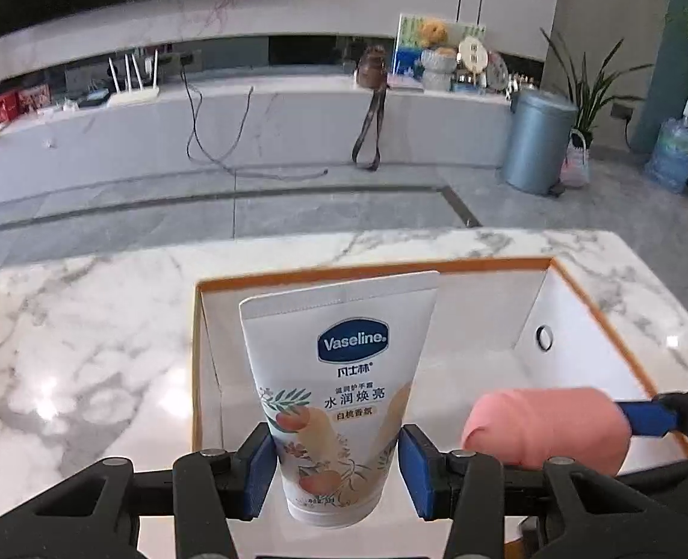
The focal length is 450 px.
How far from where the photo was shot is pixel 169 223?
1331mm

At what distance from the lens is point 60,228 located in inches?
51.17

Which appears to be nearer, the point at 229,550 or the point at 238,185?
the point at 229,550

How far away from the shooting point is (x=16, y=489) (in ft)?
0.859

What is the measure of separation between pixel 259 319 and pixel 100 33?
1.838 m

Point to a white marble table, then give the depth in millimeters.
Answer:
[69, 347], 388 millimeters

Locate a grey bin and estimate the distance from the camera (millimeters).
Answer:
(535, 143), 1569 millimeters

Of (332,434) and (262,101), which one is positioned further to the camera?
(262,101)

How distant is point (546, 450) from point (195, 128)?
1585mm

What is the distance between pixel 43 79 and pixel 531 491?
2.055 m

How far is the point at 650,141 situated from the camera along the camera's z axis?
214.8 centimetres

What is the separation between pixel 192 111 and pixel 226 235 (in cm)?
53.1

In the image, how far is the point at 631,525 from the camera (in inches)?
2.25

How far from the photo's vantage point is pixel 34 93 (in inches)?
56.06

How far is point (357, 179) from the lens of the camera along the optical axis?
5.334ft

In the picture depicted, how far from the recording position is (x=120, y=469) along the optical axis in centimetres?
8.4

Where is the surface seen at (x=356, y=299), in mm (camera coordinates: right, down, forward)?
(3, 5, 116)

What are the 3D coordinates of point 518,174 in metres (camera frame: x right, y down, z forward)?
(0.692, -0.433, 1.676)

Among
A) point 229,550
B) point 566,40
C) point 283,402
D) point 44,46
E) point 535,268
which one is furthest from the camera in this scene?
point 566,40

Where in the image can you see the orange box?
(569, 278)

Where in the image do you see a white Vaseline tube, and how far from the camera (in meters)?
(340, 382), 0.124 meters
